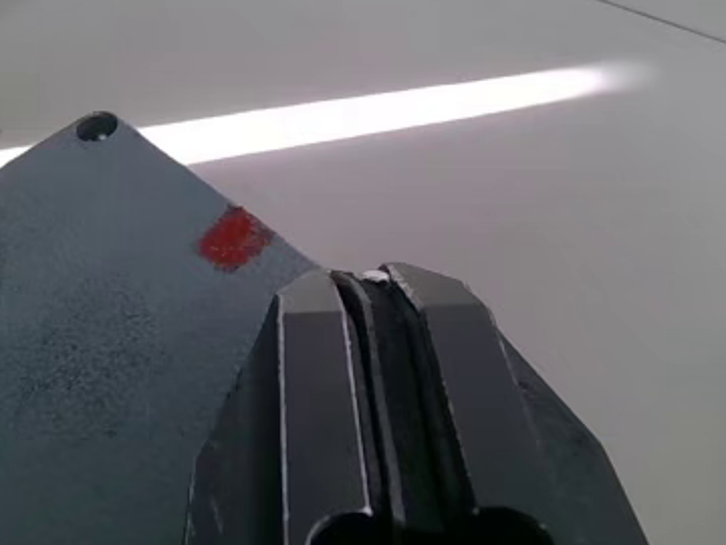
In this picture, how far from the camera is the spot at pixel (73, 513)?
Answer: about 3.7 inches
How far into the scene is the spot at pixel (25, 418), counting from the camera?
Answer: about 3.9 inches
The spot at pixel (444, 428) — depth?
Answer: about 2.6 inches
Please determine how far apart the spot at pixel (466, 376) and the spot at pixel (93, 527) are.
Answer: about 2.1 inches
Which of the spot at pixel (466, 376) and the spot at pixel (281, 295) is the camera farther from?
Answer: the spot at pixel (281, 295)
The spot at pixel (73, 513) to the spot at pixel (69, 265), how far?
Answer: about 1.4 inches
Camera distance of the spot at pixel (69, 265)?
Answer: about 4.4 inches
